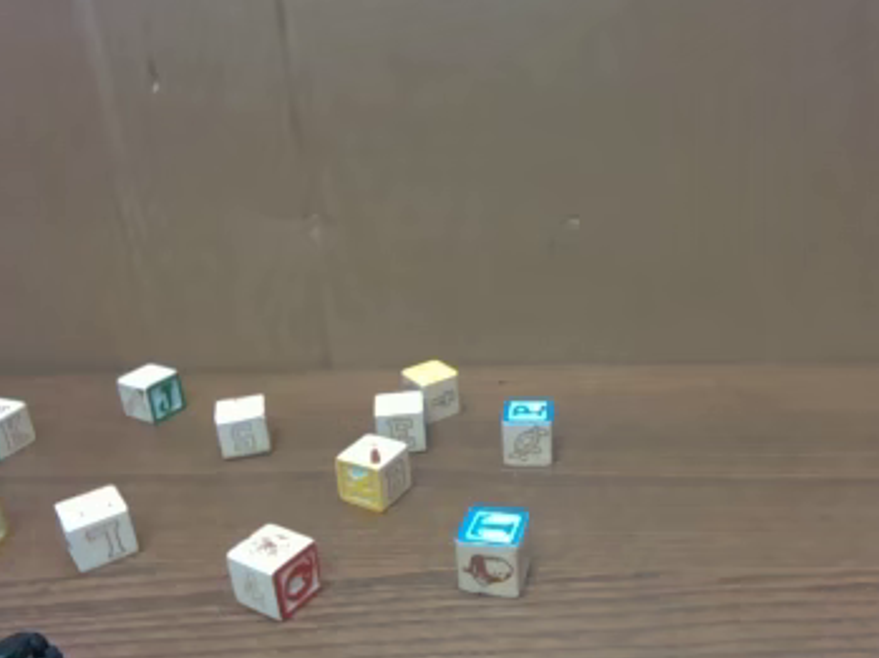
Which sits closer to the frame's right border: the pale cube at column 91, row 515 or the wooden cube at column 273, row 560? Return JSON.
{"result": "the wooden cube"}
With the photo rotated by two full turns, is the pale cube at column 91, row 515 to the right or left of the wooden cube at column 273, row 560? Return JSON.
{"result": "left"}
